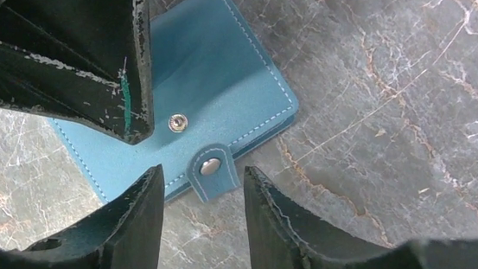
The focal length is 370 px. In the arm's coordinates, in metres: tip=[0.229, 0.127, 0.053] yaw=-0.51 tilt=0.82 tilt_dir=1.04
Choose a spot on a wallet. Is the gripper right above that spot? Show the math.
Wallet: pixel (220, 86)
Where the gripper would land: (203, 164)
Gap right in the image ≈ 0.009 m
Gap up in the image ≈ 0.036 m
Image right, in the arm's axes = (cos(yaw), sin(yaw)) = (cos(-0.51), sin(-0.51)) = (0.873, -0.488)
Image up, in the arm's axes = (-sin(yaw), cos(yaw)) = (0.488, 0.873)
Move = gap right · image right + gap up · image up = 0.009 · (0.873, -0.488) + 0.036 · (0.488, 0.873) = (0.025, 0.027) m
Target = tip + move = (0.229, 0.127) + (0.025, 0.027) = (0.254, 0.154) m
Distance to move = √(0.025² + 0.027²) = 0.037 m
Lined up (within 0.02 m)? 0.037 ≥ 0.02, so no
